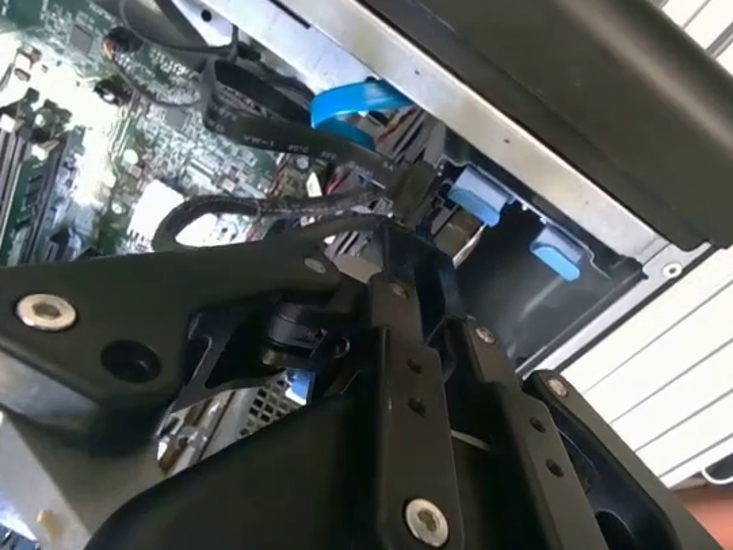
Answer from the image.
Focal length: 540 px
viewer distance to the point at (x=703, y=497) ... 60.3cm.
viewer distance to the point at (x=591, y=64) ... 12.4cm.
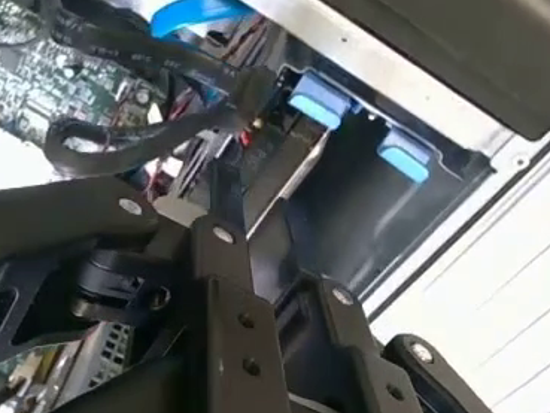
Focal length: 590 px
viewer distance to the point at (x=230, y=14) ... 16.2cm.
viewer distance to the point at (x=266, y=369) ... 8.0cm.
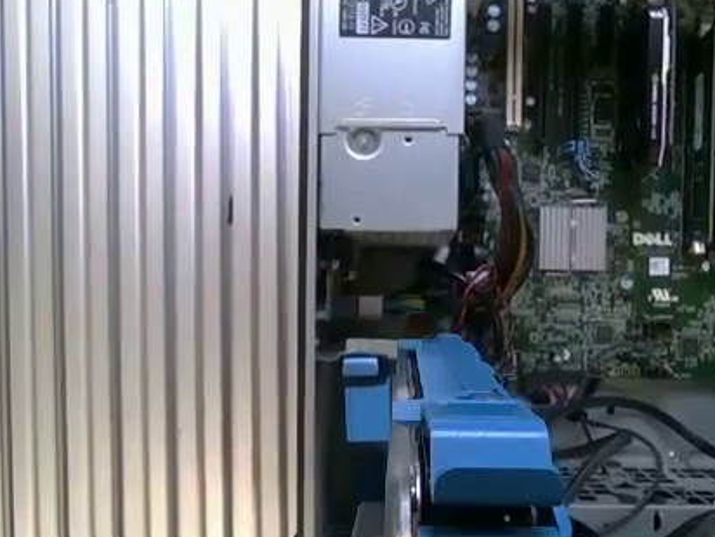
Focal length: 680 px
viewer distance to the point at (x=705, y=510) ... 35.3cm.
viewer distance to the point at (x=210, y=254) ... 48.8cm.
